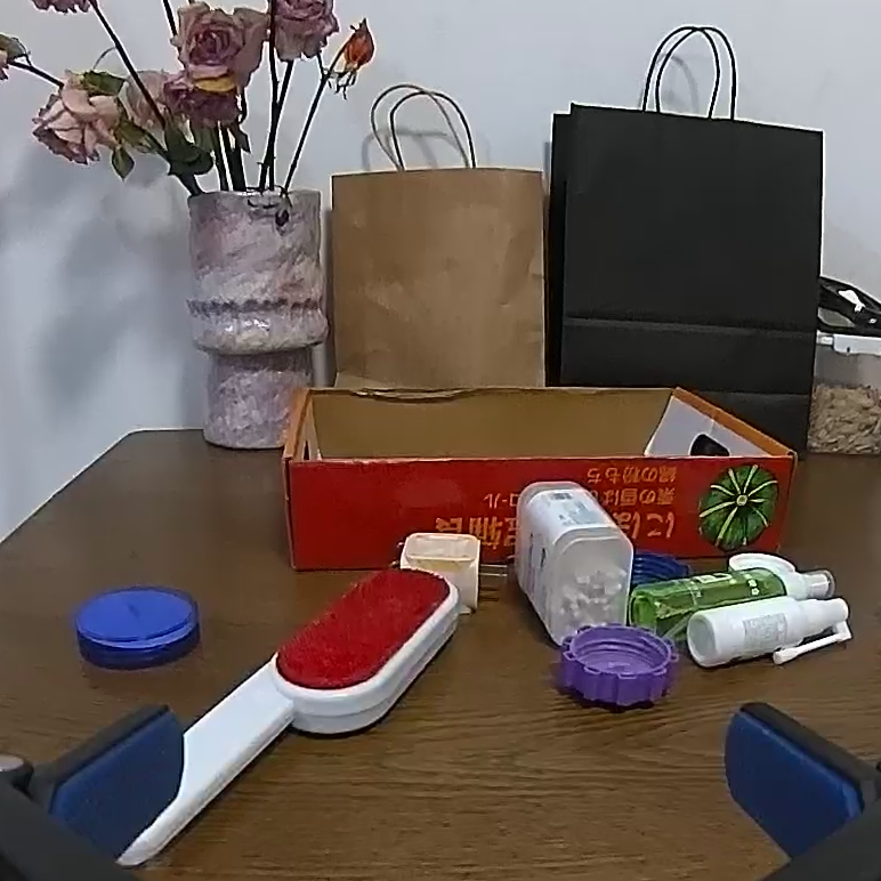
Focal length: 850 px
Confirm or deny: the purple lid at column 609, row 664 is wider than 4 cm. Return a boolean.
True

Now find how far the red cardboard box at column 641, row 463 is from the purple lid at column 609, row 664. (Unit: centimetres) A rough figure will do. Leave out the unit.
17

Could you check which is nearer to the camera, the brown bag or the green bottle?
green bottle

